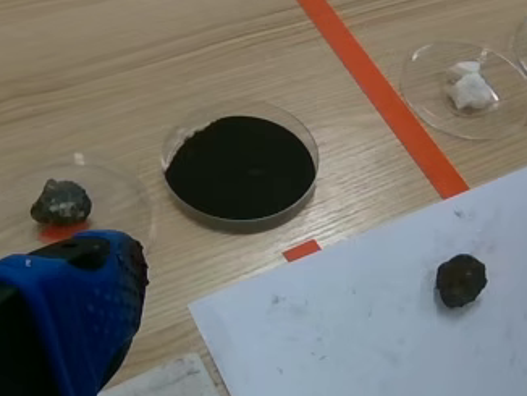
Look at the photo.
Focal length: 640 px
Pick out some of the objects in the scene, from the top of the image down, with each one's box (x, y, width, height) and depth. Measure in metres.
white chunk: [446, 61, 34, 23]; 0.421 m
white chunk: [446, 73, 52, 39]; 0.408 m
black powder: [165, 115, 150, 105]; 0.363 m
dark brown rock: [31, 179, 61, 47]; 0.318 m
red toy block: [37, 221, 54, 23]; 0.329 m
dark brown rock: [435, 254, 52, 55]; 0.328 m

